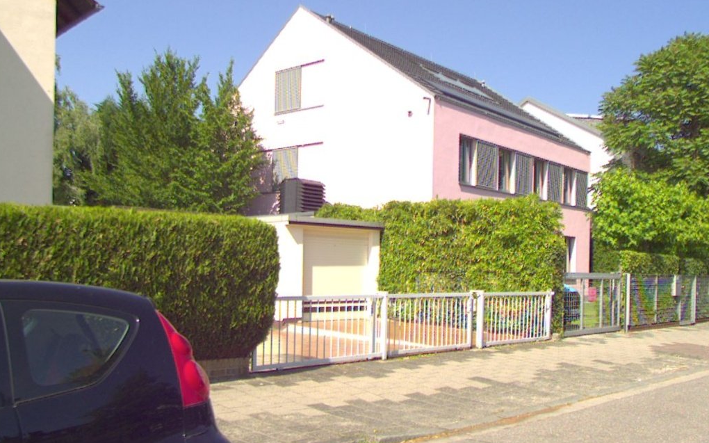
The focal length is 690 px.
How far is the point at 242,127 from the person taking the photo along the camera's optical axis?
25074mm

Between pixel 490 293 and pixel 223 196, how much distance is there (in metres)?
15.1

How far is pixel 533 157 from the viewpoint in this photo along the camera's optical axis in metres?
27.7

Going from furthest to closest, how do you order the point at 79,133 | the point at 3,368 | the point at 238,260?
the point at 79,133 → the point at 238,260 → the point at 3,368

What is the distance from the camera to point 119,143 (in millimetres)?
25991

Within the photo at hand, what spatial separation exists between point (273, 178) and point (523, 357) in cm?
1651

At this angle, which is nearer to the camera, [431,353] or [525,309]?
[431,353]

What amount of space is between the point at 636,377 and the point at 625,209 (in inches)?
346

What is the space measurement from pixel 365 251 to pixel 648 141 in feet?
59.3

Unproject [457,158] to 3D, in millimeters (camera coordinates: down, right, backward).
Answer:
(-1966, 3312, -23131)

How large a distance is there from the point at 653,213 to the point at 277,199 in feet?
42.8

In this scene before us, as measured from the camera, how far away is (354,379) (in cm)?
905

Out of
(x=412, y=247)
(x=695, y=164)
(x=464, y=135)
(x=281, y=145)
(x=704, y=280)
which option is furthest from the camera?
(x=695, y=164)

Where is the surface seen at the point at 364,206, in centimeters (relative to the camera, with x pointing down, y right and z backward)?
(-38, 25, -1914)

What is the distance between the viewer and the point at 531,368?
420 inches

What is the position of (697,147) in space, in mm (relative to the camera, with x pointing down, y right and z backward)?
(-2833, 13888, -29620)

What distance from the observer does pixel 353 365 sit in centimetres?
997

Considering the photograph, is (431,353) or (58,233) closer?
(58,233)

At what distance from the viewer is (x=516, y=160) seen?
26586 millimetres

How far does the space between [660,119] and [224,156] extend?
17.9 meters

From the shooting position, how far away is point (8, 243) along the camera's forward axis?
6391mm

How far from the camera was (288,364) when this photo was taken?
31.0 ft

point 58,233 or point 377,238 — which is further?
point 377,238
